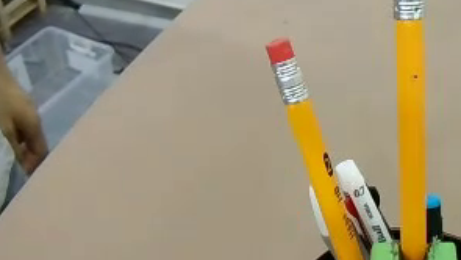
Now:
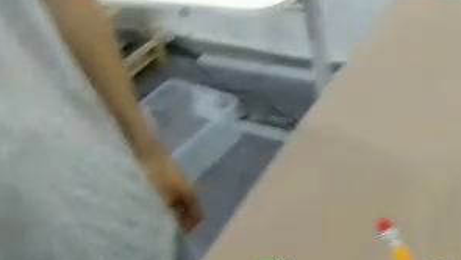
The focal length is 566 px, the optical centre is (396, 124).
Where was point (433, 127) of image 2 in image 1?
[333, 36]
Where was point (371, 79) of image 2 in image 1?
out of view
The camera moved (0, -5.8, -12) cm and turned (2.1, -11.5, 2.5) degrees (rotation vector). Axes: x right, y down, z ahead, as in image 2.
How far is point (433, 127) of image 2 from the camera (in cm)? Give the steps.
Same point in image 1: (333, 36)
Lens distortion: small
Corrected for the turn = (333, 36) rotated by (-2.1, 11.5, -2.5) degrees = (444, 58)
Parallax in y = 58 − 127 = -69 px
Pixels from centre = 58 − 124 = -66 px
Depth = (focal length × move down − pixels from centre × move ahead) ÷ parallax = (566 × (-5.8) − (-66) × (-12)) ÷ (-69) = (-3282.8 − 792) ÷ (-69) = -4074.8 ÷ (-69) = 59.1 cm
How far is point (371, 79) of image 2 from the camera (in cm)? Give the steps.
Same point in image 1: out of view, so can't triangulate
Estimated depth ≈ 66.1 cm
